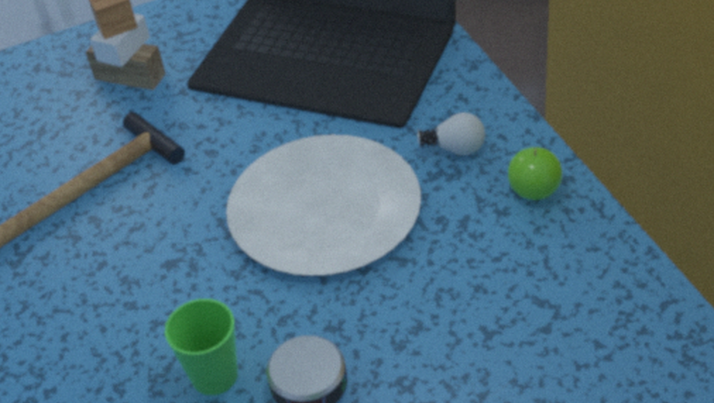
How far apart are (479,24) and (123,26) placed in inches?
53.03

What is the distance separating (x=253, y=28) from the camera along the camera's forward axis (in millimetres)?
1639

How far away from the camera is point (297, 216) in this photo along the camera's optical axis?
1.370 m

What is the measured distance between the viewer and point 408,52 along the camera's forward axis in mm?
1563

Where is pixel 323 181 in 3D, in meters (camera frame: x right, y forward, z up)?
(-0.043, 1.410, 0.026)

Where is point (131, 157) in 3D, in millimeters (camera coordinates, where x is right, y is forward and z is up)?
(-301, 1458, 59)

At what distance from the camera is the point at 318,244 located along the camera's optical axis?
1.334 meters

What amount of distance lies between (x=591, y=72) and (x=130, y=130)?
3.094 ft

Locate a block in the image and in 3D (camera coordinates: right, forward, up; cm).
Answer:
(133,71), at (-32.1, 156.3, 18.7)

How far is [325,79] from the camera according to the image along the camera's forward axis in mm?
1540

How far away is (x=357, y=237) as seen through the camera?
4.382 feet

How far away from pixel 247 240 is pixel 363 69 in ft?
1.129

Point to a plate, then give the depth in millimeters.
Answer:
(323,205), 1380 millimeters

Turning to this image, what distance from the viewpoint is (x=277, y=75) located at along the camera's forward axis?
1557 mm

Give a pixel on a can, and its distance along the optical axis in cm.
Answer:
(306,375), 116.2 cm

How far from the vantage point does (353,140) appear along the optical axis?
1.444 m

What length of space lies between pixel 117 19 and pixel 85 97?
0.141 m
